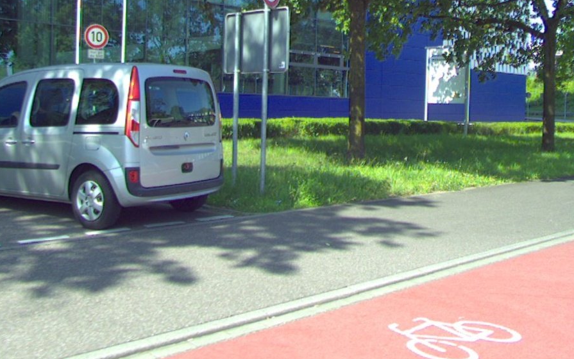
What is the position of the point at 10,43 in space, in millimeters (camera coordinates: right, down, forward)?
(-20531, -9689, 45872)

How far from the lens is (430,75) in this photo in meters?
30.5

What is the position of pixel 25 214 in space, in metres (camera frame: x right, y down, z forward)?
(-3.15, 0.40, 7.64)

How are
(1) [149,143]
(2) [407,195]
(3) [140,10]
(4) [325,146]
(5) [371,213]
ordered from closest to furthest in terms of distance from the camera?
(1) [149,143]
(5) [371,213]
(2) [407,195]
(4) [325,146]
(3) [140,10]

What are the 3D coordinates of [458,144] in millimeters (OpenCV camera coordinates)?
(6052, -1206, 22715)

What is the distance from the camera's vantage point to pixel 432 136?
2521cm

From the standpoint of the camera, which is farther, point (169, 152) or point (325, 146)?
point (325, 146)

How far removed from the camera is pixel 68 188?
23.1 ft

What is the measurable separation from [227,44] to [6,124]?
3.69m

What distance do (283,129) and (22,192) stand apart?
15.4m

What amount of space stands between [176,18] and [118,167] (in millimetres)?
50660

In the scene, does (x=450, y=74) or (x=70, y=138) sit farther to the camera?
(x=450, y=74)

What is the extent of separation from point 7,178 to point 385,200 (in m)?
5.11

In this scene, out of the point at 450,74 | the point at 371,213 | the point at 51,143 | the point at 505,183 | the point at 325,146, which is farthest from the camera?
the point at 450,74

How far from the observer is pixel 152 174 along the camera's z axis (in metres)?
6.67

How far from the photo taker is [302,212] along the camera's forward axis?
822cm

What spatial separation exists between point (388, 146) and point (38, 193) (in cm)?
1523

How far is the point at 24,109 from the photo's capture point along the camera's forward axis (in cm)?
731

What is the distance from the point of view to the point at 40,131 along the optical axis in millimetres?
7145

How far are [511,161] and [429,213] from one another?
8865 millimetres

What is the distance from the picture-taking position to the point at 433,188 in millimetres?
10851

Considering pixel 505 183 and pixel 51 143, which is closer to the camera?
pixel 51 143

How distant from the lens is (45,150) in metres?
7.10
